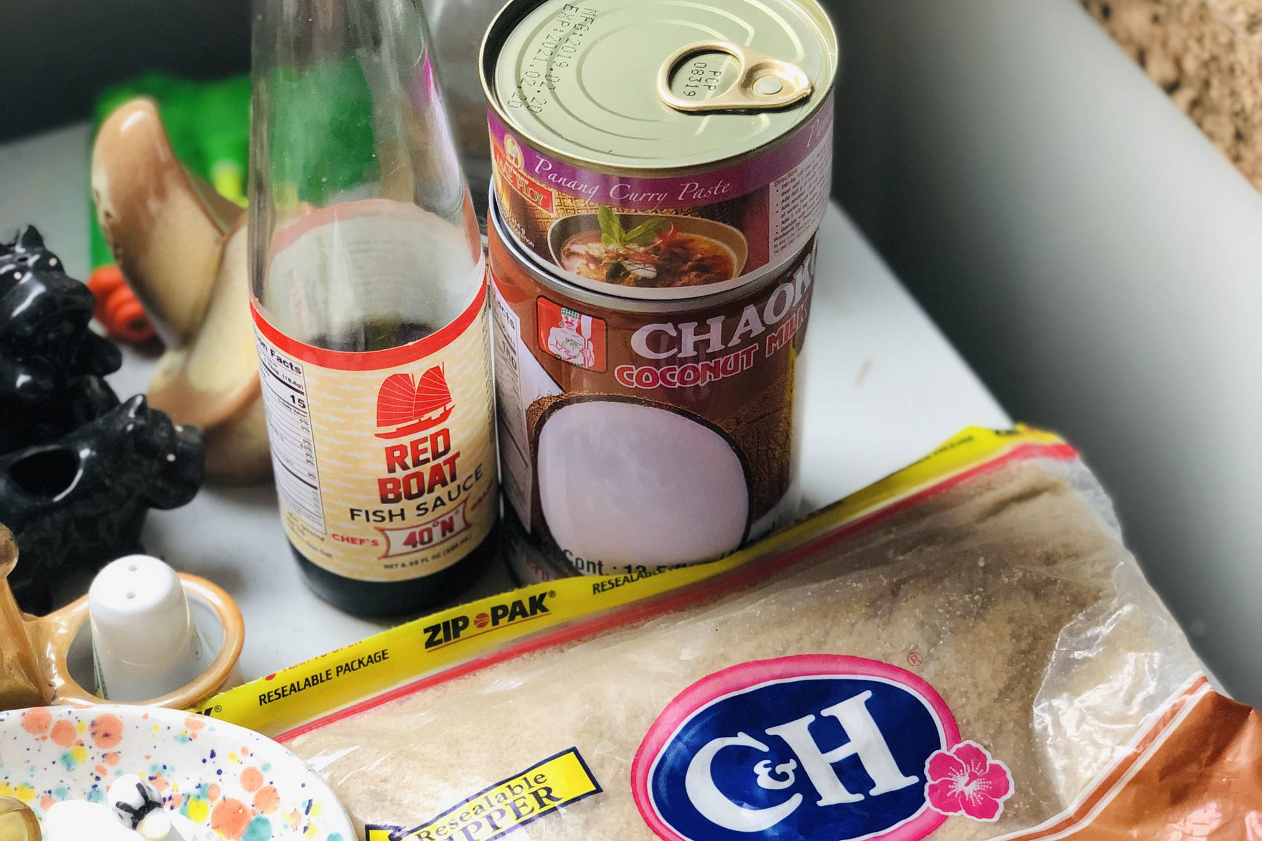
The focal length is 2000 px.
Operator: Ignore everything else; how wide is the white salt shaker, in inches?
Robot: Approx. 1.0 inches
